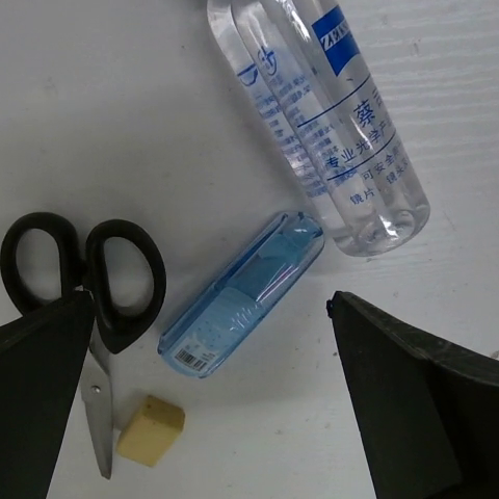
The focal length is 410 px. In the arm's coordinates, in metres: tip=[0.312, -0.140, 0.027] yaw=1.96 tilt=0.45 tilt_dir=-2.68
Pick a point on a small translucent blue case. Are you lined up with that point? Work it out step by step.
Small translucent blue case: pixel (243, 293)
Going straight down, the gripper lands at: (212, 289)
Offset right in the picture ~ 0.011 m
Offset up in the picture ~ 0.001 m
Picture right, in the arm's axes = (cos(yaw), sin(yaw)) = (cos(1.96), sin(1.96)) = (-0.379, 0.925)
Picture up, in the arm's axes = (-sin(yaw), cos(yaw)) = (-0.925, -0.379)
Move = offset right * picture right + offset up * picture up = 0.011 * (-0.379, 0.925) + 0.001 * (-0.925, -0.379) = (-0.005, 0.010) m
Target = tip + move = (0.312, -0.140) + (-0.005, 0.010) = (0.307, -0.130) m
Distance to move = sqrt((-0.005)**2 + 0.010**2) = 0.011 m
Lined up (within 0.02 m)? 0.011 < 0.02, so yes
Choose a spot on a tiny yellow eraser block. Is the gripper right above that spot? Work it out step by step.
Tiny yellow eraser block: pixel (154, 428)
Going straight down, the gripper lands at: (212, 289)
Offset right in the picture ~ -0.030 m
Offset up in the picture ~ -0.076 m
Picture right, in the arm's axes = (cos(yaw), sin(yaw)) = (cos(1.96), sin(1.96)) = (-0.379, 0.925)
Picture up, in the arm's axes = (-sin(yaw), cos(yaw)) = (-0.925, -0.379)
Move = offset right * picture right + offset up * picture up = -0.030 * (-0.379, 0.925) + (-0.076) * (-0.925, -0.379) = (0.082, 0.001) m
Target = tip + move = (0.312, -0.140) + (0.082, 0.001) = (0.394, -0.139) m
Distance to move = sqrt(0.082**2 + 0.001**2) = 0.082 m
Lined up (within 0.02 m)? 0.082 >= 0.02, so no
